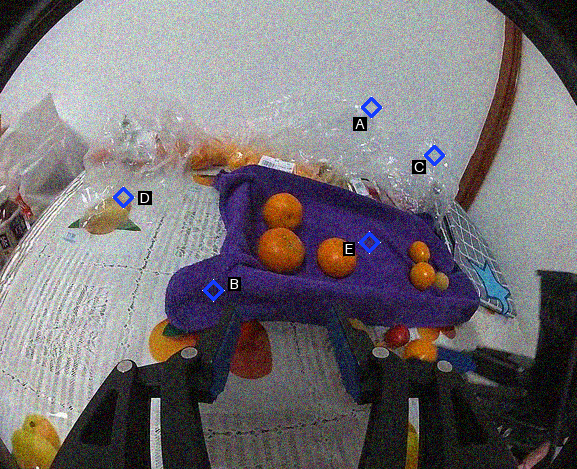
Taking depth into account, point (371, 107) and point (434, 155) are 187 mm apart.
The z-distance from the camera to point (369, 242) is 299 mm.
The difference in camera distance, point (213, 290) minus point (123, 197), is -76 mm.
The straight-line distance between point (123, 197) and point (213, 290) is 183 mm.
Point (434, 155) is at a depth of 333 mm.
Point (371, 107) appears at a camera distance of 429 mm.
